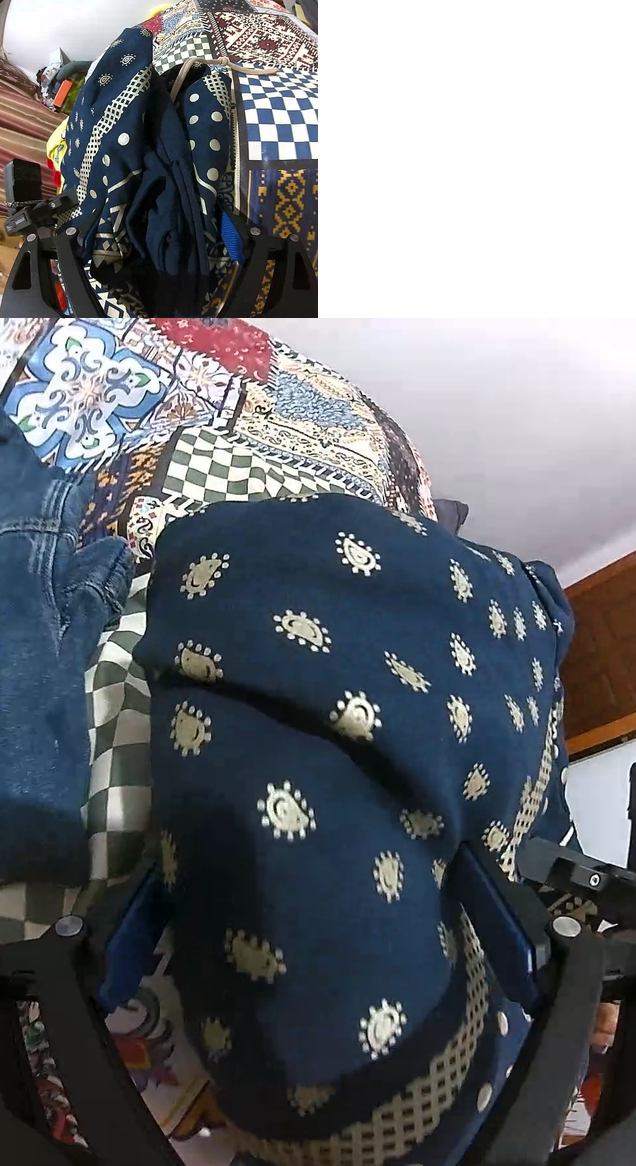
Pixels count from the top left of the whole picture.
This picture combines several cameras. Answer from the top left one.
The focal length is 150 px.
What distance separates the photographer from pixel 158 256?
0.266 ft

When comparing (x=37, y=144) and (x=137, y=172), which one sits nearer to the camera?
(x=137, y=172)

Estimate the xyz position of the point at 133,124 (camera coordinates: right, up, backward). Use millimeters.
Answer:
(-16, 22, -96)

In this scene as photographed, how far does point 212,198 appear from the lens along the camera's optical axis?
0.088 meters

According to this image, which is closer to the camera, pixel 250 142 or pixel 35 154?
pixel 250 142

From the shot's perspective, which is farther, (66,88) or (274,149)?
(66,88)

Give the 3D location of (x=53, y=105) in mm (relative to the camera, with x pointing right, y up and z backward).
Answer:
(-1192, 605, -1321)

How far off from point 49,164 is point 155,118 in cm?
78.3

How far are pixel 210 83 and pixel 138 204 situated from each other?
0.101 m

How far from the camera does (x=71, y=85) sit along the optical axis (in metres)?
1.150

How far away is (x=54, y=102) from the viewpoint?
1151 mm

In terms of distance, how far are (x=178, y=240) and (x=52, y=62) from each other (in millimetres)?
1988

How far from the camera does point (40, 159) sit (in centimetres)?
136.1

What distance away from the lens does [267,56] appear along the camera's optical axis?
14.4cm

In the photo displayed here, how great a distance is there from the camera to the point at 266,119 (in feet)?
0.310

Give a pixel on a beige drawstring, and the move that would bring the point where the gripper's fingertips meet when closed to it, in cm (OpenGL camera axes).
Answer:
[223, 61], offset (6.8, 14.8, -0.3)

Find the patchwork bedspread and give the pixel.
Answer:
(288,118)

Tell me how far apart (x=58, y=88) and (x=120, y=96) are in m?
1.544

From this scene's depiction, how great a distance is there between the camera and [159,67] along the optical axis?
265mm
